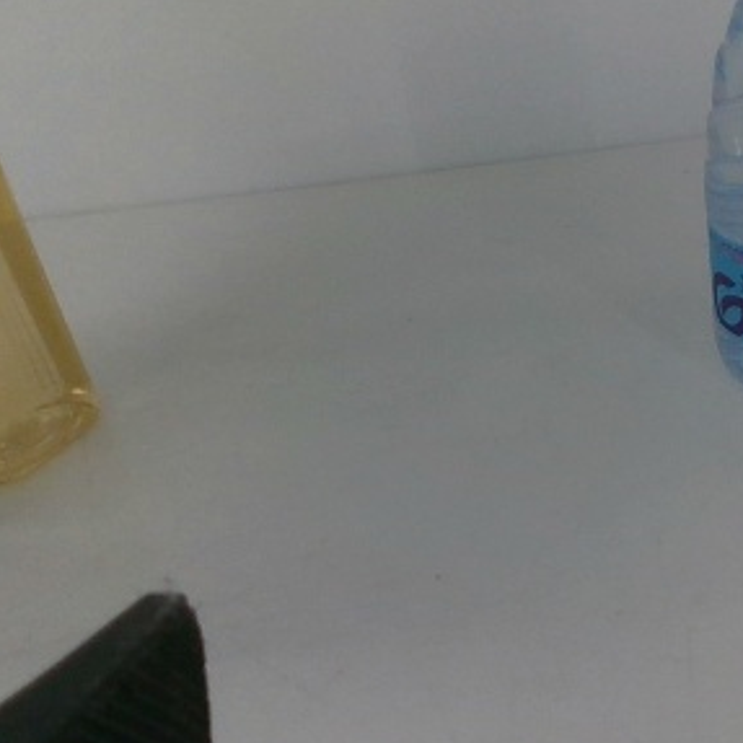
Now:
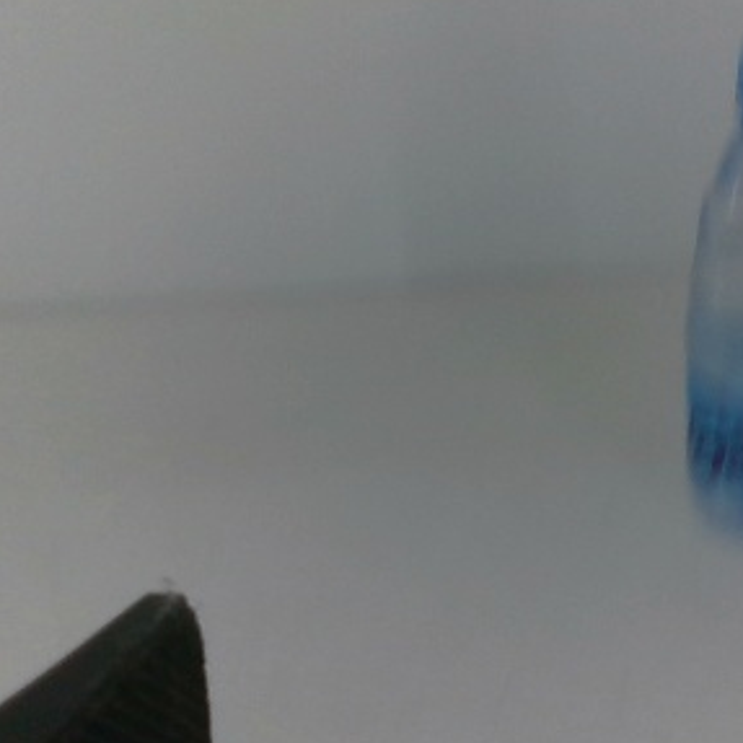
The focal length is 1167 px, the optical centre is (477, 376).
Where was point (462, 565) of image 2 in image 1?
[491, 445]
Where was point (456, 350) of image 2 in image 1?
[474, 238]
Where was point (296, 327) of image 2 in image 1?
[310, 226]
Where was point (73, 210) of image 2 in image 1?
[76, 122]
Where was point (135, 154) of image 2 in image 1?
[134, 58]
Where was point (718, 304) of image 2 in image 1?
[739, 158]
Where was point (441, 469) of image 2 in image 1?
[465, 354]
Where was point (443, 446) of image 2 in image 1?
[466, 332]
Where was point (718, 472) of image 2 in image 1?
out of view
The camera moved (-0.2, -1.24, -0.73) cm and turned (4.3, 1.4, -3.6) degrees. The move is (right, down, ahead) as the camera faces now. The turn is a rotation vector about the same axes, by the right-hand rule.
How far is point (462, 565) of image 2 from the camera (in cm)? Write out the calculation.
Same point in image 1: (491, 445)
Lens distortion: small
Without the rotation = (491, 445) rotated by (-4.3, -1.4, 3.6) degrees = (455, 533)
Disparity in y = 533 - 565 = -32 px
Pixels from centre = 533 - 376 = 157 px
Depth = (focal length · move down - pixels from centre · move ahead) / disparity = (1167 · (-1.24) - 157 · (-0.73)) / (-32) = (-1447.08 - (-114.61)) / (-32) = -1332.47 / (-32) = 41.6 cm
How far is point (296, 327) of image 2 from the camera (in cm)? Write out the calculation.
Same point in image 1: (310, 226)
Lens distortion: small
Without the rotation = (310, 226) rotated by (-4.3, -1.4, 3.6) degrees = (289, 303)
Disparity in y = 303 - 327 = -24 px
Pixels from centre = 303 - 376 = -73 px
Depth = (focal length · move down - pixels from centre · move ahead) / disparity = (1167 · (-1.24) - (-73) · (-0.73)) / (-24) = (-1447.08 - 53.29) / (-24) = -1500.37 / (-24) = 62.5 cm
